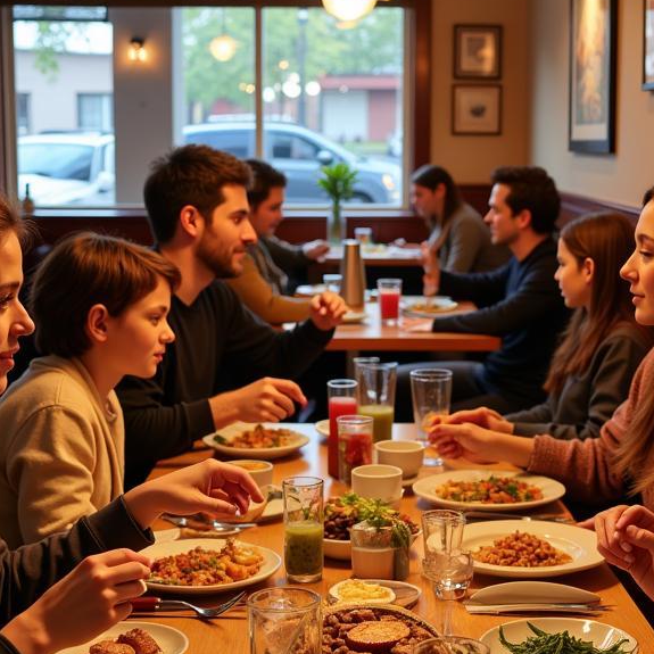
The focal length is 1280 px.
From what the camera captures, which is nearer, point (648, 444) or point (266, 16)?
point (648, 444)

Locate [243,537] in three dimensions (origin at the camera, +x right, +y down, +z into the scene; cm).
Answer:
(-15, 38, 231)

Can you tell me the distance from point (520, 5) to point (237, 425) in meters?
5.85

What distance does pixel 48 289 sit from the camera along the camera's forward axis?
2597 millimetres

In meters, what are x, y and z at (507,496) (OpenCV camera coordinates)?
(0.36, 0.34, 2.53)

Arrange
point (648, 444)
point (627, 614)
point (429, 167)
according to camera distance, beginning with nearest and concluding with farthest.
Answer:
point (627, 614)
point (648, 444)
point (429, 167)

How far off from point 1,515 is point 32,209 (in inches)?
243

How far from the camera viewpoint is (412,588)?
192 cm

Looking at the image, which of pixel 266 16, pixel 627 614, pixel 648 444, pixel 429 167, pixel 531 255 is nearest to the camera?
pixel 627 614

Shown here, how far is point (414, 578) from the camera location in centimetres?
203

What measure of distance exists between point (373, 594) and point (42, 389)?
2.75 feet

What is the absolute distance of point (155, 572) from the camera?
204cm

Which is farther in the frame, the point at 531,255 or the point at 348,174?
the point at 348,174

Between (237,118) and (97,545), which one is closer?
(97,545)

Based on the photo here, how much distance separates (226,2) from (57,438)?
681 centimetres

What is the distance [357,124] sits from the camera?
29.8ft

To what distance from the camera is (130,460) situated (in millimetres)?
3087

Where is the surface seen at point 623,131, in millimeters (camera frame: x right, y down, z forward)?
(1246, -820, 5392)

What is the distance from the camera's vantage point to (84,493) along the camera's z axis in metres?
2.28

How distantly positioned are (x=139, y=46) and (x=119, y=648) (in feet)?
25.0

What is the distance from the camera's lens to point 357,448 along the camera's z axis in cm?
261

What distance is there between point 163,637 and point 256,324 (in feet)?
7.30

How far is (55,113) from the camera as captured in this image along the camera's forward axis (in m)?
8.99
